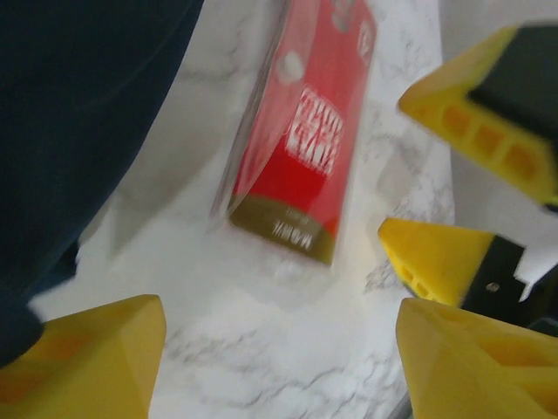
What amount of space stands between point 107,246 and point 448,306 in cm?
10.0

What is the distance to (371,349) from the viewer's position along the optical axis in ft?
0.738

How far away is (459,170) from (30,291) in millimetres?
395

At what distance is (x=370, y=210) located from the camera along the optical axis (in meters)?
0.226

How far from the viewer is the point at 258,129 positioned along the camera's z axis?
0.144 meters

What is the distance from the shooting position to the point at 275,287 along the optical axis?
0.161 meters

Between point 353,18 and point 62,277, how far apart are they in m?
0.198

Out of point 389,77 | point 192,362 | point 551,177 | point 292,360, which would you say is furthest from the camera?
point 389,77

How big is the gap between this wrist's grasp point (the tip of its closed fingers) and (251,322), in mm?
60

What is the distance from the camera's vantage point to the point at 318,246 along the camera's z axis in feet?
0.565

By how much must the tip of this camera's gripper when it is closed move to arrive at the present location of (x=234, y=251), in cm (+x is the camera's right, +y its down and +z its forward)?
(-1.9, -1.1, 4.9)

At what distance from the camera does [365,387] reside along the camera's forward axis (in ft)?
0.718

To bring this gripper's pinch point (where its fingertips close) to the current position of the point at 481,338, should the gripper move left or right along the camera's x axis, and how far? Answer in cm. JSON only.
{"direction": "right", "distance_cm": 4.1}

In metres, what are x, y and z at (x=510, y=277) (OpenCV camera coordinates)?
(0.121, 0.036, 0.176)

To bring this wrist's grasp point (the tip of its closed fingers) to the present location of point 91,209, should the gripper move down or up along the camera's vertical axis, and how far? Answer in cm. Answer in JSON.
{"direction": "up", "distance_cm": 2.9}

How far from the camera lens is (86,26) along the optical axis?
0.335ft

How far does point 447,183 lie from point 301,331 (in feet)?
0.779

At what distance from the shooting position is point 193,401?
12.9 centimetres

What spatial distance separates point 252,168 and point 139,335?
0.081 meters

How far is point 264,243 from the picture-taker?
0.513ft

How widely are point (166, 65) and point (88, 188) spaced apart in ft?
0.171

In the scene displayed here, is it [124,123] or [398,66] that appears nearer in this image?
[124,123]

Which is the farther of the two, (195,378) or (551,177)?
(195,378)

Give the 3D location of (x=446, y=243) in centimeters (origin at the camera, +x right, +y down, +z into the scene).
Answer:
(9.7, 2.1, 19.4)

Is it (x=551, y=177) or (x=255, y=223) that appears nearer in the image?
(x=551, y=177)

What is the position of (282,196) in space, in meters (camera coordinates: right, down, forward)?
(0.002, -0.005, 0.155)

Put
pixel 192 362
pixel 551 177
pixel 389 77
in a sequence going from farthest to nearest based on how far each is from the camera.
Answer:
pixel 389 77 → pixel 192 362 → pixel 551 177
